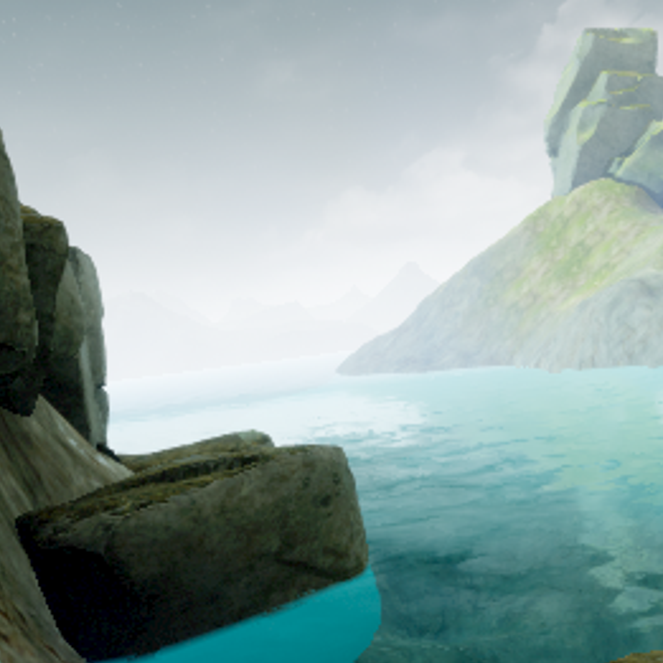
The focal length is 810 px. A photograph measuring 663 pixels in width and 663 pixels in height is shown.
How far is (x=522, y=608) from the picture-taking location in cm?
2649

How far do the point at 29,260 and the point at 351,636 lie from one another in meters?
5.65

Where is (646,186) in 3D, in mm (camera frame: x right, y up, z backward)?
(23020, 10636, -58148)

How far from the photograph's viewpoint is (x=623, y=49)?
214ft

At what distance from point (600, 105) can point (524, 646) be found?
164 feet

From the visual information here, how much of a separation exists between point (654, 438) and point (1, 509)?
28.8 metres

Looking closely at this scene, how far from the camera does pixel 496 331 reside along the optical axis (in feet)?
180

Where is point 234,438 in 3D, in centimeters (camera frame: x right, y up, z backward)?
(-165, -182, -1425)

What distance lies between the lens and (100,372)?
53.6ft

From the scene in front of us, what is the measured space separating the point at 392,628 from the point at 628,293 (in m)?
20.6

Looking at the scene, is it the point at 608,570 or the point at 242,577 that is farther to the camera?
the point at 608,570

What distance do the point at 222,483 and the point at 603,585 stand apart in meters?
20.7

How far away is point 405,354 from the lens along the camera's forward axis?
62.3 m

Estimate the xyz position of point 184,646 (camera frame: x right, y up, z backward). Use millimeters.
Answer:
(-1390, -2987, -7940)

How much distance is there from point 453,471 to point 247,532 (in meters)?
31.9

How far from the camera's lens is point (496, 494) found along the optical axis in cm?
3361

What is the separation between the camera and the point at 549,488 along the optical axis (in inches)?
1277

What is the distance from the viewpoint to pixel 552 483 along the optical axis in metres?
32.7

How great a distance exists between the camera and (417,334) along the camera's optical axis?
63896 mm
